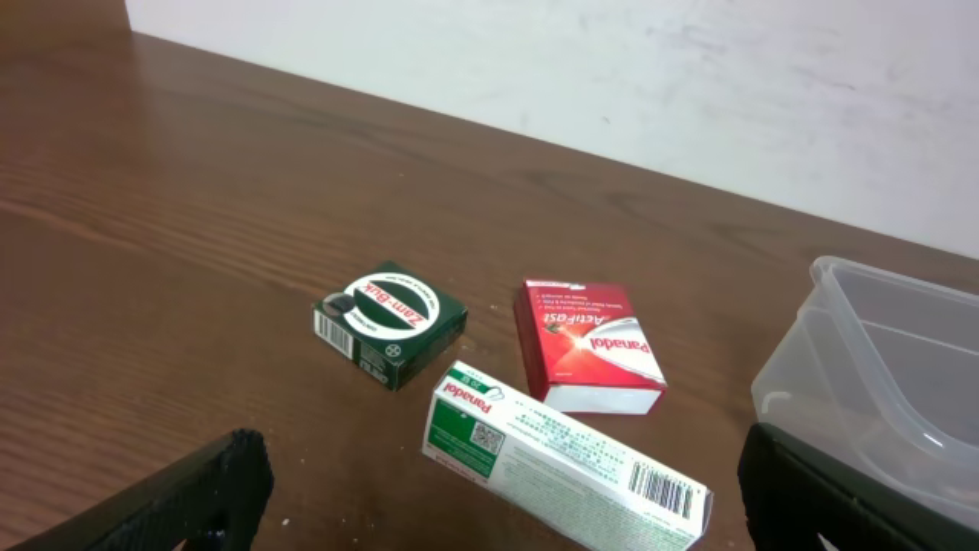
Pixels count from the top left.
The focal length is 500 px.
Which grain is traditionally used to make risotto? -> Rice.
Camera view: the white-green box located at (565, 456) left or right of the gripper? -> right
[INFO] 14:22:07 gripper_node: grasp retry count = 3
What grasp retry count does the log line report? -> The log line reports a grasp retry count of 3.
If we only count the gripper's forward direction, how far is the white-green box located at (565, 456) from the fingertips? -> 3.2 in
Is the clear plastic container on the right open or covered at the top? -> Open.
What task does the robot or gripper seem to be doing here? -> Probably picking up small boxes, perhaps to put them in the container.
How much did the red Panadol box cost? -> The photo can't tell.
